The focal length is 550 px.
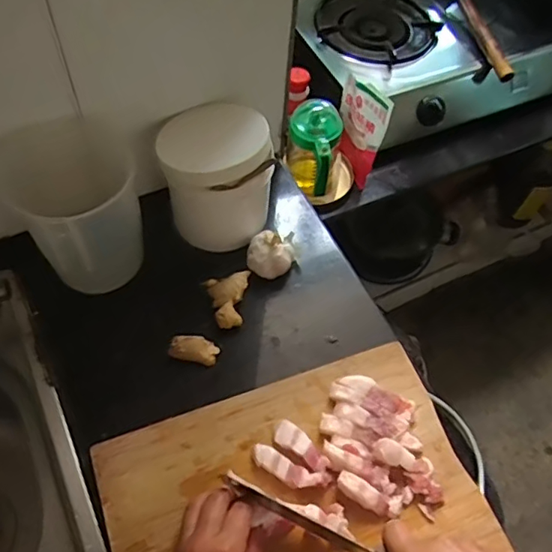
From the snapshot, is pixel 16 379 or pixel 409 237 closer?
pixel 16 379

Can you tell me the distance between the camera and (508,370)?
1.496m

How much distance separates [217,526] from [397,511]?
0.173 metres

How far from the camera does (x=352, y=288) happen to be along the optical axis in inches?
25.88

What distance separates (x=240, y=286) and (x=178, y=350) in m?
0.101

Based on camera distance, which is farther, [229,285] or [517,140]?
[517,140]

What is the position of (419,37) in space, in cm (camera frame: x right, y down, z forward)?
(26.1, -43.4, 99.1)

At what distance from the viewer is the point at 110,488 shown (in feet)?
1.669

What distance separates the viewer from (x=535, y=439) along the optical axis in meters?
1.395

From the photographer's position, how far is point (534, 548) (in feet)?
4.096

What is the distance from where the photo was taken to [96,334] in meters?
0.608

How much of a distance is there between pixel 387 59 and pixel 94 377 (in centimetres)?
71.9

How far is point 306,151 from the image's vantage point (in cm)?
87.1

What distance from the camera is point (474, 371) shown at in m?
1.454

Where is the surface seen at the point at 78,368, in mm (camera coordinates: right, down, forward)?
(-211, 99, 583)

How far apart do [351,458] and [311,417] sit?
6.2 cm

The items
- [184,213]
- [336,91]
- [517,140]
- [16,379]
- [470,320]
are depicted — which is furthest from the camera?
[470,320]

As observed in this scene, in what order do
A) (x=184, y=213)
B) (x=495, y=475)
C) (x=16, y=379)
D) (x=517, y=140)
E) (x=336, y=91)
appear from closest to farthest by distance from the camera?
1. (x=16, y=379)
2. (x=184, y=213)
3. (x=336, y=91)
4. (x=517, y=140)
5. (x=495, y=475)

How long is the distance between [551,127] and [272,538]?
3.521 ft

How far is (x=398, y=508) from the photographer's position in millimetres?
504

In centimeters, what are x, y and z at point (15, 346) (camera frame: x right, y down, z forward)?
(-27.8, 7.5, 58.4)

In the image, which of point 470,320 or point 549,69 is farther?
point 470,320

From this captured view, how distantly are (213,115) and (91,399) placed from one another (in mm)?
340
